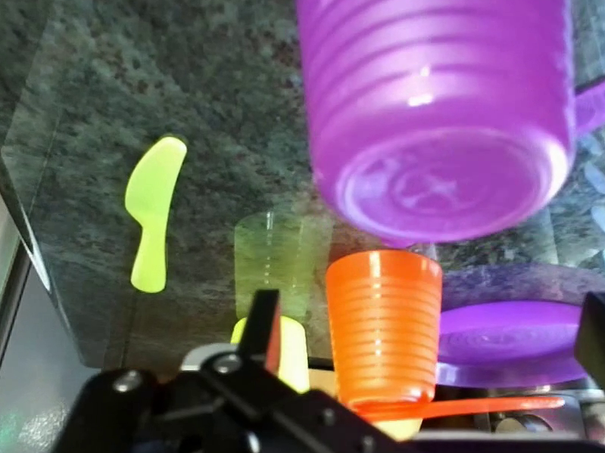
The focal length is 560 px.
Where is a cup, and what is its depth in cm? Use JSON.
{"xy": [434, 92], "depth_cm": 10.3}
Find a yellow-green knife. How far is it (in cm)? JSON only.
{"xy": [150, 214], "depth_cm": 30.3}
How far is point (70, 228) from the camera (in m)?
0.322
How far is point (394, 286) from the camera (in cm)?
33.2
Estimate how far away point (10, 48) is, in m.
0.201
